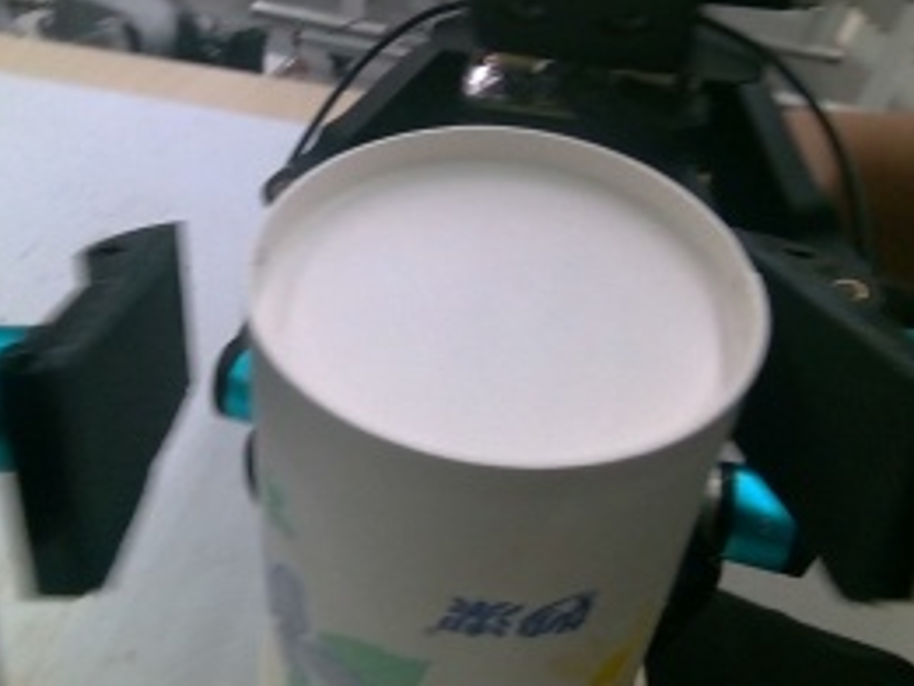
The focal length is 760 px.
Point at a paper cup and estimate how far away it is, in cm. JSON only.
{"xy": [513, 299], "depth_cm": 7.0}
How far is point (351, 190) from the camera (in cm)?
8.1
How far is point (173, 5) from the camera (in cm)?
193.7
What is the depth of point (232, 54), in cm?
190.0
